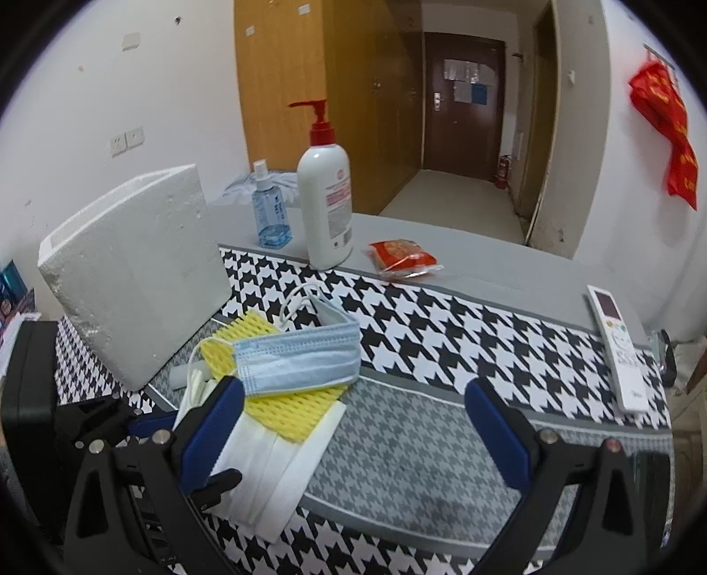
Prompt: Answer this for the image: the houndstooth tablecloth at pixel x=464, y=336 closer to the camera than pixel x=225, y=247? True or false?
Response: true

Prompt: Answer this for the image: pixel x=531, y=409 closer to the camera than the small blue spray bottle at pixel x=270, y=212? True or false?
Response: true

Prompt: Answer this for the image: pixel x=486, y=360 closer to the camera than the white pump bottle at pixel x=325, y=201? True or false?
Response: true

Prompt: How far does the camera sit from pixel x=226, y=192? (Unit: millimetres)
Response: ~1338mm

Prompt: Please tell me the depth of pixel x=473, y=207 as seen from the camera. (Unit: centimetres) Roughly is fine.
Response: ~235cm

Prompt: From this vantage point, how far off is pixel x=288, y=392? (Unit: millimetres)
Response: ~184mm

